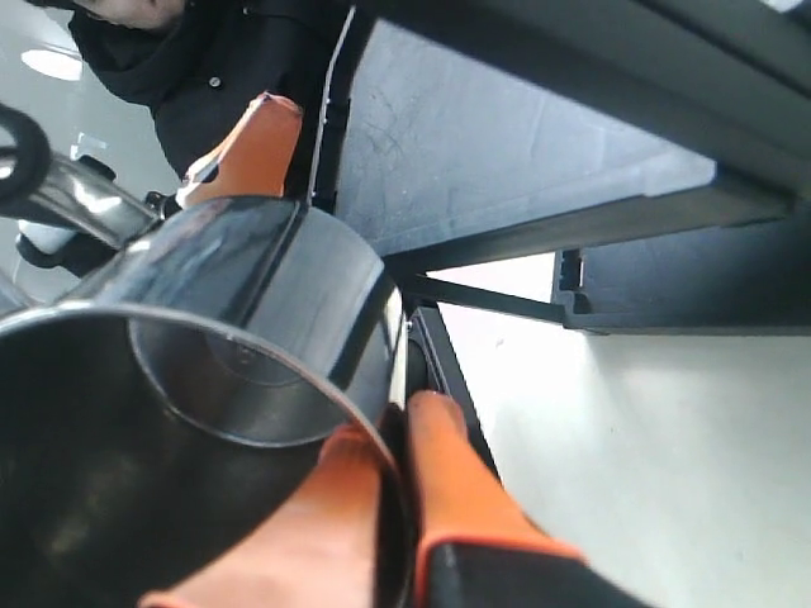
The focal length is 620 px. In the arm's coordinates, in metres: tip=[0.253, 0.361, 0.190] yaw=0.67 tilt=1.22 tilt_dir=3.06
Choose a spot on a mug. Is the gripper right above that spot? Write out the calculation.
Mug: pixel (190, 380)
Where the gripper would land: right of the image
Error right in the image: about -0.055 m
Error up in the image: about 0.017 m
Image right, in the arm's axes = (cos(yaw), sin(yaw)) = (cos(0.67), sin(0.67)) = (0.784, 0.621)
Image up, in the arm's axes = (-sin(yaw), cos(yaw)) = (-0.621, 0.784)
Move = error right * image right + error up * image up = -0.055 * (0.784, 0.621) + 0.017 * (-0.621, 0.784) = (-0.054, -0.021) m
New position = tip + move = (0.253, 0.361) + (-0.054, -0.021) = (0.199, 0.340) m
Length of the move = sqrt((-0.054)^2 + (-0.021)^2) = 0.058 m
Lined up (within 0.02 m)? 0.058 >= 0.02, so no
